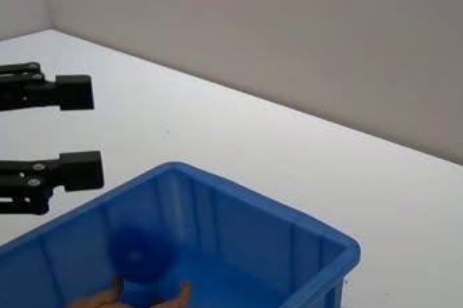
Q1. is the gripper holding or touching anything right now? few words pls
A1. No, nothing

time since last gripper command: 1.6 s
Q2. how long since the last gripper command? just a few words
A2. 1.6 s

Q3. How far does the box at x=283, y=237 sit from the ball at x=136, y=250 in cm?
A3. 10.3 cm.

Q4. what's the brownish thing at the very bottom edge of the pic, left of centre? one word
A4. Hand

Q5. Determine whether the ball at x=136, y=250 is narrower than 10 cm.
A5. Yes.

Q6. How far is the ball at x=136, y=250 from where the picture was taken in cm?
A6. 37.0 cm.

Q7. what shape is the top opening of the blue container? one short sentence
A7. It's roughly rectangular with rounded corners.

